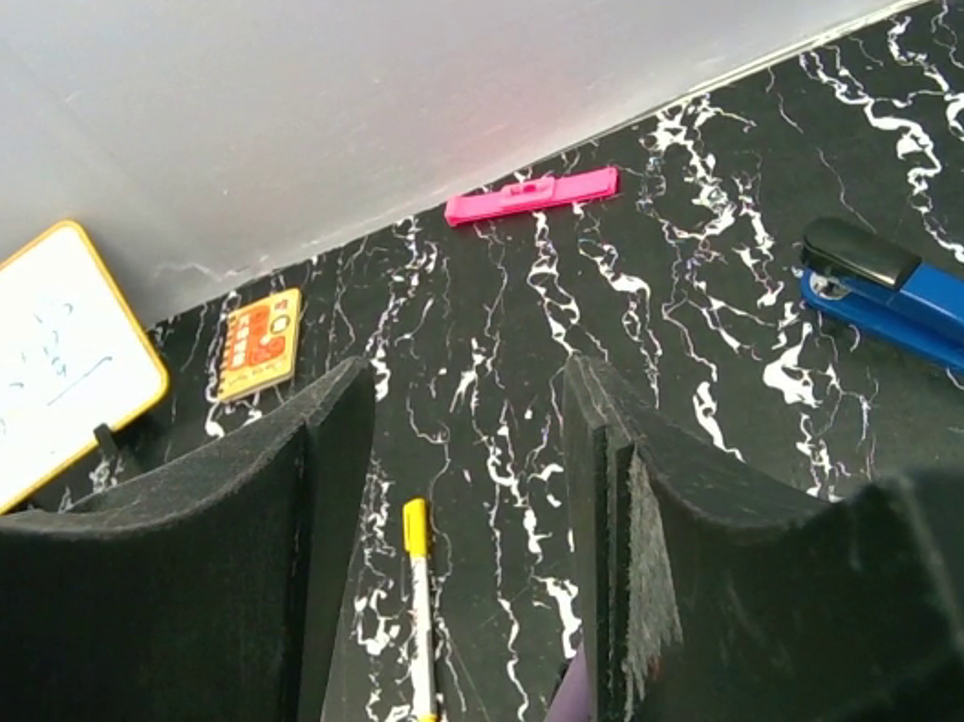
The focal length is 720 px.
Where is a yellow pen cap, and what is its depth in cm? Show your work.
Location: (417, 510)
Edge pixels: (415, 499), (415, 556)
Size in the image = 556 - 499 = 57 px
Actual size ≈ 3.7 cm
Depth = focal length · actual size / size in the image = 720 · 3.7 / 57 = 46.7 cm
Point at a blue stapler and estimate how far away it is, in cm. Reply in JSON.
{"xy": [860, 278], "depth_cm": 40.1}
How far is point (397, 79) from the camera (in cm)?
62.0
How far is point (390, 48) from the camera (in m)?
0.599
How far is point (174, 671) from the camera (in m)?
0.062
